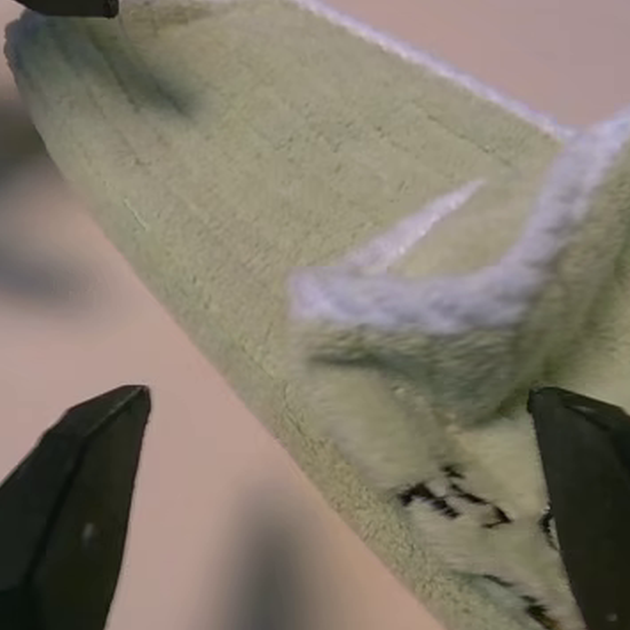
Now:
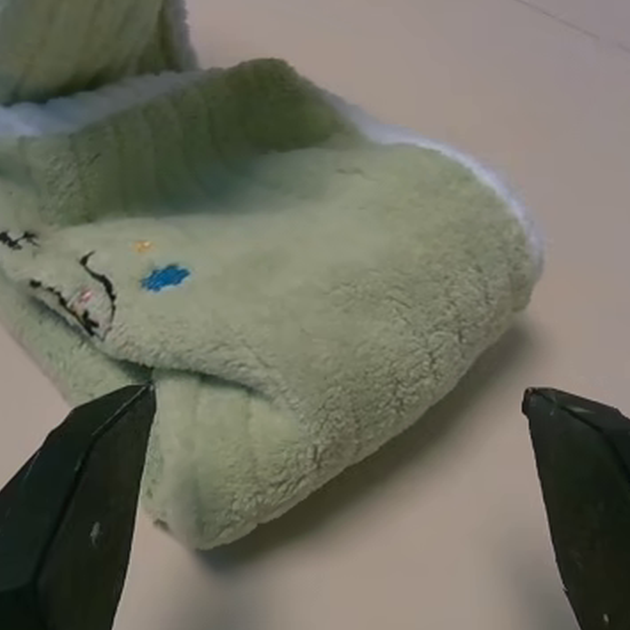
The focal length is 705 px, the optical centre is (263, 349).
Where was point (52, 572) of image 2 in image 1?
on the gripper
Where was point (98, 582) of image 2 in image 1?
on the gripper
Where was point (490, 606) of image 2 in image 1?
out of view
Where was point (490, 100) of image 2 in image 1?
out of view
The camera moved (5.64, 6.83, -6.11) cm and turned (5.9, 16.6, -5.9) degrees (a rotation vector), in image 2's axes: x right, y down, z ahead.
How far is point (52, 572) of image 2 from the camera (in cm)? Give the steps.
Match in image 1: it moves with the camera, so can't triangulate
Estimated depth: about 7.9 cm
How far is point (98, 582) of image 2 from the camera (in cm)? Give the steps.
Match in image 1: it moves with the camera, so can't triangulate
Estimated depth: about 9.6 cm
